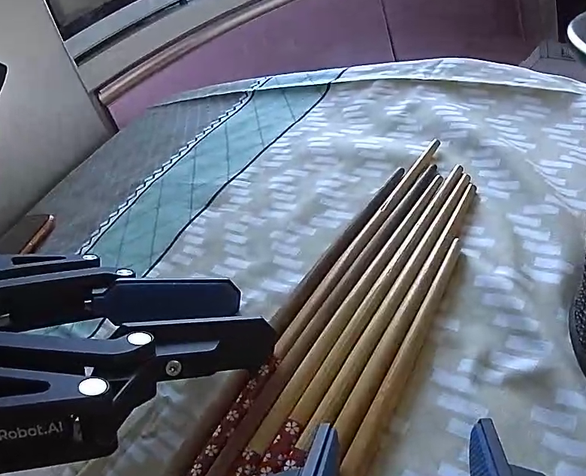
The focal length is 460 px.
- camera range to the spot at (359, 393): 14 centimetres.
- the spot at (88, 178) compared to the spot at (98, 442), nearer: The spot at (98, 442).
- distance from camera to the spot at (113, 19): 78 centimetres.
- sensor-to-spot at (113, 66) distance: 62 centimetres.
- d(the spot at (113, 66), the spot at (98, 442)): 64 centimetres.
